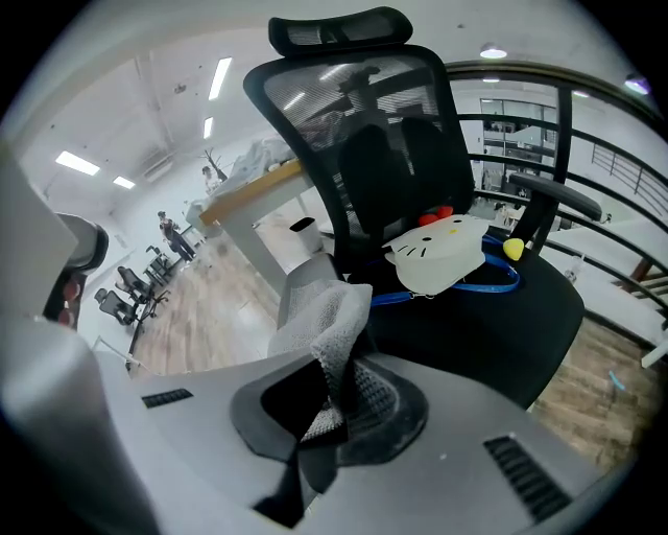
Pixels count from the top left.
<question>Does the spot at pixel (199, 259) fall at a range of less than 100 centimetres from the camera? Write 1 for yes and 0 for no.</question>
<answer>0</answer>
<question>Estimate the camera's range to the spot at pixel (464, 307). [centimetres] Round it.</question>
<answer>Approximately 26 centimetres</answer>
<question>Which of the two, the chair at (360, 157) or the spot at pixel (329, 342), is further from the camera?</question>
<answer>The chair at (360, 157)</answer>
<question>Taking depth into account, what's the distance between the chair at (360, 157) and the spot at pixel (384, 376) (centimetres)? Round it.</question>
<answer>Approximately 37 centimetres</answer>
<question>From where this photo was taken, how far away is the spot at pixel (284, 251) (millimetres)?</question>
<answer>Approximately 1681 millimetres</answer>
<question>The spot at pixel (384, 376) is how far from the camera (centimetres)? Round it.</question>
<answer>Approximately 7 centimetres</answer>
